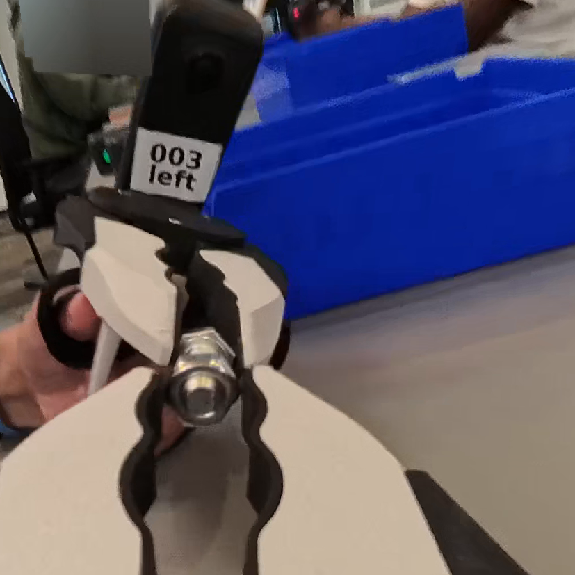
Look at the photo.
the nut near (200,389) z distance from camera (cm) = 12.7
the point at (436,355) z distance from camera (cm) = 34.1
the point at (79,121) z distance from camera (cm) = 219.8
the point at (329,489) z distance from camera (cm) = 8.7
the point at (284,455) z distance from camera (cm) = 9.4
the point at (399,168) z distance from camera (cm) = 38.2
